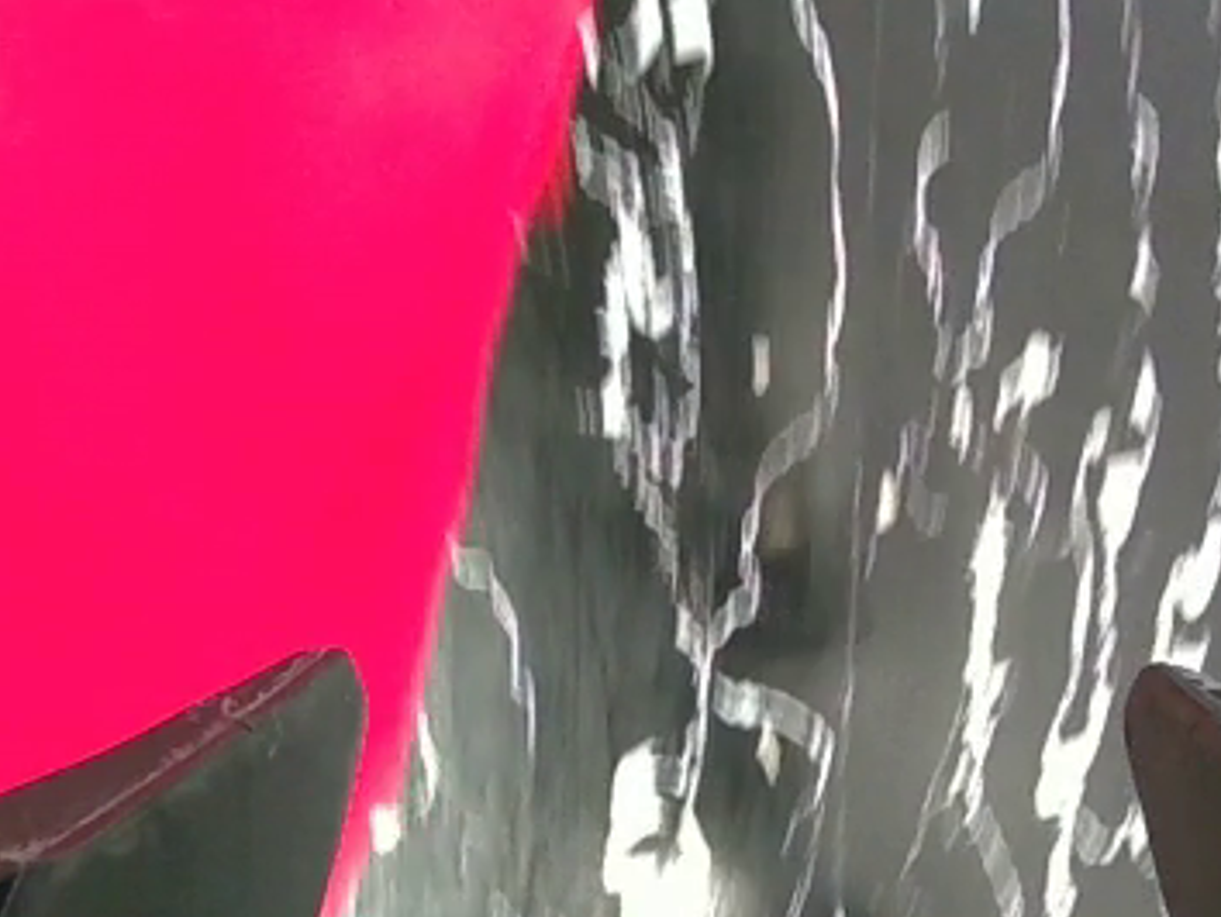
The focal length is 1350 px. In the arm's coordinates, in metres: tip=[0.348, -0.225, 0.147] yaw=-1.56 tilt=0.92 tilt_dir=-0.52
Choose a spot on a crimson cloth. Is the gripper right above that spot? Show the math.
Crimson cloth: pixel (115, 39)
Spot straight below the gripper: (366, 564)
Error right in the picture ≈ -0.047 m
Error up in the picture ≈ 0.085 m
Picture right, in the arm's axes = (cos(yaw), sin(yaw)) = (cos(-1.56), sin(-1.56)) = (0.011, -1.000)
Picture up, in the arm's axes = (-sin(yaw), cos(yaw)) = (1.000, 0.011)
Move = error right × picture right + error up × picture up = -0.047 × (0.011, -1.000) + 0.085 × (1.000, 0.011) = (0.084, 0.048) m
New position = tip + move = (0.348, -0.225) + (0.084, 0.048) = (0.432, -0.177) m
Distance to move = √(0.084² + 0.048²) = 0.097 m
Lined up (within 0.02 m)? 0.097 ≥ 0.02, so no
